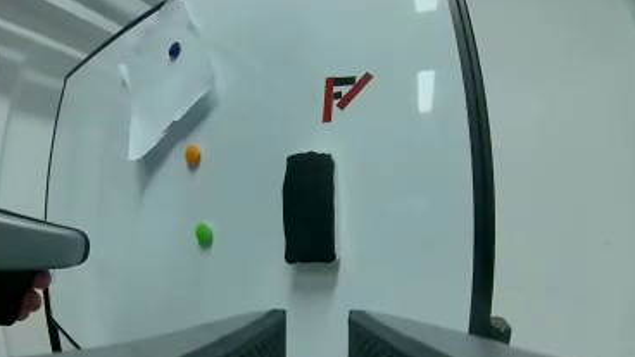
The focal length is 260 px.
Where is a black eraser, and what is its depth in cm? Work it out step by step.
Location: (308, 180)
Endpoints: (308, 152), (310, 261)
Size in pixels = √((310 - 308)² + (261 - 152)²) = 109 px
Real size ≈ 11.0 cm
Depth = focal length · real size / size in pixels = 260 · 11.0 / 109 = 26.2 cm
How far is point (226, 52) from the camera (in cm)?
37.5
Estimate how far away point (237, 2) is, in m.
0.39
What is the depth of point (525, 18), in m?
0.83
